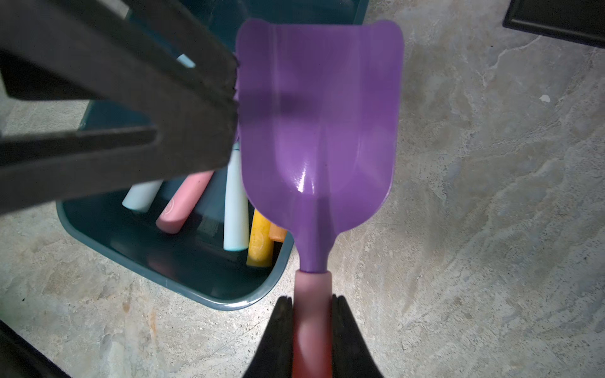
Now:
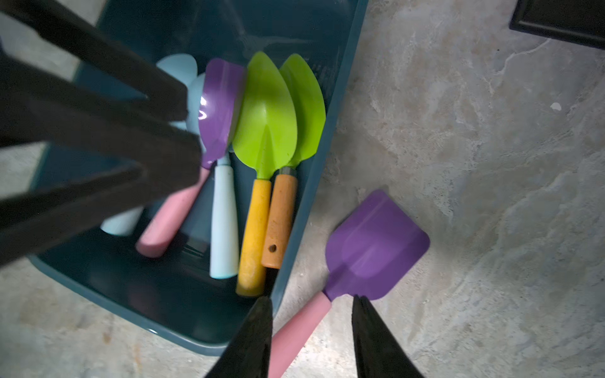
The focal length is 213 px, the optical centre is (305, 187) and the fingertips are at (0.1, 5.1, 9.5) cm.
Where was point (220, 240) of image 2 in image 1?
[233, 216]
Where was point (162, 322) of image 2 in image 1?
[181, 283]
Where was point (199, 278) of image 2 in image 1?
[214, 252]
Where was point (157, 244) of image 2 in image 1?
[175, 221]
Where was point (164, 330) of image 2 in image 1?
[183, 289]
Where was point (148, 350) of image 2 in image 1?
[163, 318]
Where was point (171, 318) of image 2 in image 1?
[189, 281]
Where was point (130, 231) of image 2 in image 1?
[147, 209]
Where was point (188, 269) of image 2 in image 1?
[203, 244]
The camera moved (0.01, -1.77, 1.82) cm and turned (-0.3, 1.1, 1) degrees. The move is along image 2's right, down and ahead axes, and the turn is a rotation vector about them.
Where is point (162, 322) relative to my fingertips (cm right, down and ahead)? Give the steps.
In image 1: (181, 283)
Lens distortion: small
Without the rotation = (181, 283) rotated by (0.3, -1.1, -1) degrees = (177, 285)
Parallax in y = 285 − 322 = -37 px
Pixels from centre = 285 − 187 = 98 px
Depth = (focal length × move down − pixels from centre × move ahead) / parallax = (213 × (-1.77) − 98 × 1.82) / (-37) = (-377.01 − 178.36) / (-37) = -555.37 / (-37) = 15.0 cm
Right of the camera ≈ -10.2 cm
Down from the camera ≈ 8.9 cm
Offset = (right, down, depth) − fingertips = (-10.2, 8.9, 15.0) − (0.1, 5.1, 9.5) = (-10.3, 3.8, 5.5) cm
Would closing now pinch that exact spot? no
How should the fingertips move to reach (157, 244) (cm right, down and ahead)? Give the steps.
In image 1: (175, 221)
Lens distortion: small
Without the rotation = (175, 221) rotated by (0.3, -1.1, -1) degrees = (170, 223)
Parallax in y = 223 − 244 = -21 px
Pixels from centre = 223 − 187 = 36 px
Depth = (focal length × move down − pixels from centre × move ahead) / parallax = (213 × (-1.77) − 36 × 1.82) / (-21) = (-377.01 − 65.52) / (-21) = -442.53 / (-21) = 21.1 cm
Right of the camera ≈ -14.8 cm
Down from the camera ≈ 5.2 cm
Offset = (right, down, depth) − fingertips = (-14.8, 5.2, 21.1) − (0.1, 5.1, 9.5) = (-14.9, 0.1, 11.6) cm
Would closing now pinch that exact spot? no
